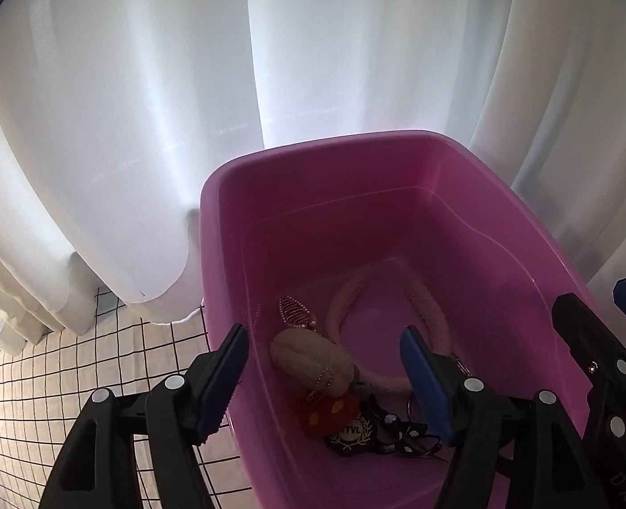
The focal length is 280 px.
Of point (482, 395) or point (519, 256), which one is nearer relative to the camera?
point (482, 395)

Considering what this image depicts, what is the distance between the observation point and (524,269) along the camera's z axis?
0.553 feet

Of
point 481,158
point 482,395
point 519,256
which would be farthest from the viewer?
point 481,158

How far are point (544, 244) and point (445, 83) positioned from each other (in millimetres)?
216

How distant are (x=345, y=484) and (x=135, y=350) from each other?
0.988ft

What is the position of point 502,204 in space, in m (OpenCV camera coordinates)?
(0.151, -0.041, 0.179)

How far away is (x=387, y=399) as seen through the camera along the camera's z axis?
23.9cm

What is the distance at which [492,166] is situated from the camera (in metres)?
0.31

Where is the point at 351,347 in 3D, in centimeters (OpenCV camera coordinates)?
(4.3, 10.4, 29.4)

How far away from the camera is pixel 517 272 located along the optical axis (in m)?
0.18

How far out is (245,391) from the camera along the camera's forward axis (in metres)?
0.11

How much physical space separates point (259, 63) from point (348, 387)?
0.31 meters

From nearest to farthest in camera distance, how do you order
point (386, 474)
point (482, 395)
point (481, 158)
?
point (482, 395)
point (386, 474)
point (481, 158)

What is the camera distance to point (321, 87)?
9.92 inches

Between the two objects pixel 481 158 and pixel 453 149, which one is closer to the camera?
pixel 453 149

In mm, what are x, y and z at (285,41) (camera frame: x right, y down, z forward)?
(-29, -205, 206)

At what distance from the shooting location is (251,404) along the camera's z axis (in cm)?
10.5

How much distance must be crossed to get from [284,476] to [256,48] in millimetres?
313

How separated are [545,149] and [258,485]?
430 mm

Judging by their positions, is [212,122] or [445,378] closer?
[445,378]

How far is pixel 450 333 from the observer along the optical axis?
27.7cm

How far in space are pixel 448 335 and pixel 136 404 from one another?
0.966 ft

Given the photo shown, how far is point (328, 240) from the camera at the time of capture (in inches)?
11.53
